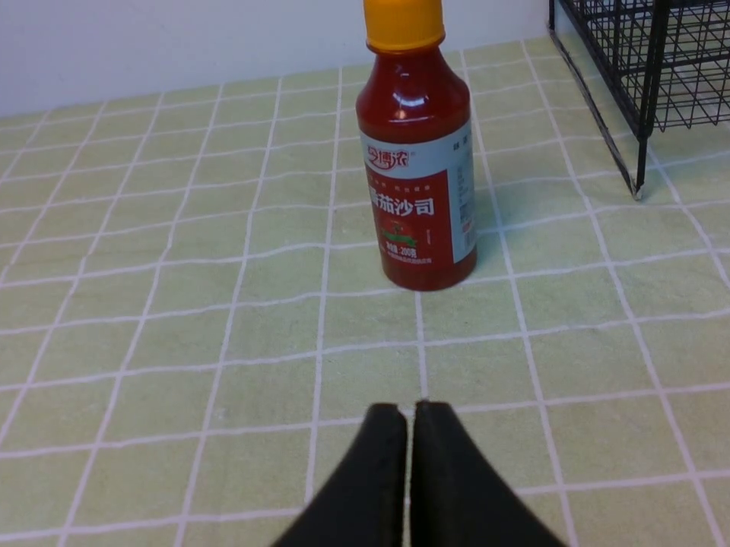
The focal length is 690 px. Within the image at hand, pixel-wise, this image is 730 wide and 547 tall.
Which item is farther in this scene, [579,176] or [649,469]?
[579,176]

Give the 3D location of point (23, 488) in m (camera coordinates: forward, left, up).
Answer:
(0.295, 0.143, -0.090)

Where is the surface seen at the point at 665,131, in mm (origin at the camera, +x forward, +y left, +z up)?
(423, -187, 89)

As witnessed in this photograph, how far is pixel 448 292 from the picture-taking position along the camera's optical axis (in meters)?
0.34

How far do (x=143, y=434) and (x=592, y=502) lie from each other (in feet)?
0.62

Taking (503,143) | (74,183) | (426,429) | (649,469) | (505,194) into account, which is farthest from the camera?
(74,183)

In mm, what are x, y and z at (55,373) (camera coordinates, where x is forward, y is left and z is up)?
(344, 151, -49)

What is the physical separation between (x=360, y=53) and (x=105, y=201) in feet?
0.77

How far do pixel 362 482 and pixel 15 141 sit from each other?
0.55 m

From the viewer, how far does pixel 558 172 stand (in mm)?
407

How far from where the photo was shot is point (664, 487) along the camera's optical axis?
0.25 metres

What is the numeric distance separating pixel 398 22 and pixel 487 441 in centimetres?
17.0

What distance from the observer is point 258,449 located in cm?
29.0

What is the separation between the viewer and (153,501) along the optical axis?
279mm

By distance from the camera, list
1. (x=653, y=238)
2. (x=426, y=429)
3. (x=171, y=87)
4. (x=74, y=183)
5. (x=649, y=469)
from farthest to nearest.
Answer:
(x=171, y=87), (x=74, y=183), (x=653, y=238), (x=649, y=469), (x=426, y=429)

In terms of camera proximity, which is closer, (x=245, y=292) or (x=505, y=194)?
(x=245, y=292)

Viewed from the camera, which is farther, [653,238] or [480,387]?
[653,238]

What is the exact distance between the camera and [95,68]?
0.57m

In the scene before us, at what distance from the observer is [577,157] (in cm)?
41.6

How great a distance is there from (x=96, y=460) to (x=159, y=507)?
0.04 m

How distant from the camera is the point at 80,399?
32.8 centimetres

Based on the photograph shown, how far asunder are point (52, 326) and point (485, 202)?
0.25 m

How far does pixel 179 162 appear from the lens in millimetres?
486
